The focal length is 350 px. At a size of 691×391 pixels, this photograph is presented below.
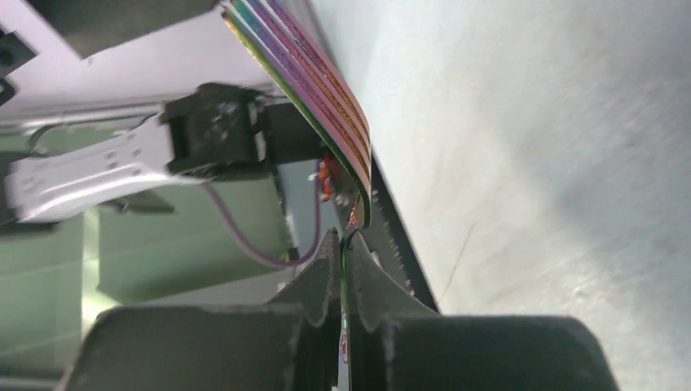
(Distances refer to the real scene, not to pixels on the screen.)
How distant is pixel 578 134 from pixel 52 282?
2.125 m

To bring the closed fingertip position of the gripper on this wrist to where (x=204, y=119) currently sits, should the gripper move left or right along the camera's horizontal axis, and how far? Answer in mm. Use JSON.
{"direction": "left", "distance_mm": 126}

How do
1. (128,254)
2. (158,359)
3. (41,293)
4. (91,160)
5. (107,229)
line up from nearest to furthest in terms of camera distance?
(158,359), (91,160), (107,229), (128,254), (41,293)

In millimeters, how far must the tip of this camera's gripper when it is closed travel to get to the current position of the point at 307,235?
514

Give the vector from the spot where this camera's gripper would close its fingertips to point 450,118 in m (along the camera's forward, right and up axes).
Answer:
(0.033, 0.054, 0.057)

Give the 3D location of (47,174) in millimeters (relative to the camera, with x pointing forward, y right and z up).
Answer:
(354, -306, 21)

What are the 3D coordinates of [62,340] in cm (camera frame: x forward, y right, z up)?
(184.9, -152.2, -76.8)

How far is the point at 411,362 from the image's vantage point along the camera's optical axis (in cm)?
3.0

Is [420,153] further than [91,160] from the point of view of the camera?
No

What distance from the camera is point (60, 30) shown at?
0.386ft

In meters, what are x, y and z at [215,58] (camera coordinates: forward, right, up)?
(0.623, -0.237, 0.245)

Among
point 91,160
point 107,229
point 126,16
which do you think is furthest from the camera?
point 107,229

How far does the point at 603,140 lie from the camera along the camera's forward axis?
11.0 cm

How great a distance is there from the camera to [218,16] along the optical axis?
1.857 ft

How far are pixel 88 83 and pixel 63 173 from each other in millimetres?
308

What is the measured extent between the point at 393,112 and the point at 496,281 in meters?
0.128

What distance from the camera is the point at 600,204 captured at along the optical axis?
114mm

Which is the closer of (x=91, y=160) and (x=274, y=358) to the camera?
(x=274, y=358)

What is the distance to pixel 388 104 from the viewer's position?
0.812 ft

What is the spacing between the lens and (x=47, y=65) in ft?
1.729

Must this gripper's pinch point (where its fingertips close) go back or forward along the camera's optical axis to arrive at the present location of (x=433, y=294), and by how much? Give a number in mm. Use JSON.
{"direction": "forward", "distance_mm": 84}

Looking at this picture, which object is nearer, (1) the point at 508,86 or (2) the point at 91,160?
(1) the point at 508,86

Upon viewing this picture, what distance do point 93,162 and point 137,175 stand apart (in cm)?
5.6

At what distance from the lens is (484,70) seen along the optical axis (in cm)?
15.3

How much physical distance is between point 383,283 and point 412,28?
0.542 ft

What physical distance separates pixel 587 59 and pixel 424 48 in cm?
9.8

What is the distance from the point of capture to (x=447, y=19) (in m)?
0.170
